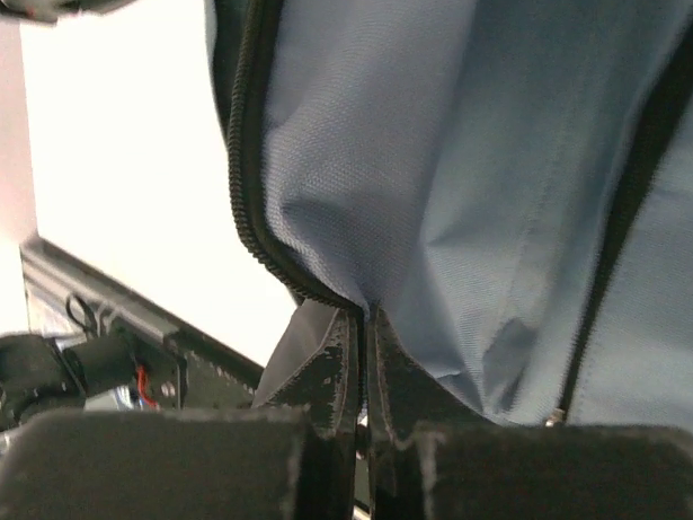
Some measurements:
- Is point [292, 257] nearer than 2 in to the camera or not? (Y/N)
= N
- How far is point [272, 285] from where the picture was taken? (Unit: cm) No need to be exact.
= 39
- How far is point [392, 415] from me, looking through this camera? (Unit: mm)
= 73
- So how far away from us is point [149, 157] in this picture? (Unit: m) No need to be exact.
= 0.48
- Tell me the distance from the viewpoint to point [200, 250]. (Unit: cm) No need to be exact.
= 45
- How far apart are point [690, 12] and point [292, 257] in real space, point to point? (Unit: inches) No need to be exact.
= 6
